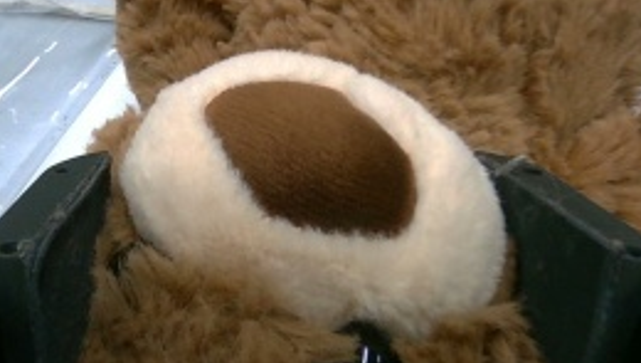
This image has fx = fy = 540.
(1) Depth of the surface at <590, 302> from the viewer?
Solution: 0.075 m, roughly.
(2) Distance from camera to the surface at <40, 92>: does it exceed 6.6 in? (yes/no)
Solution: Yes.
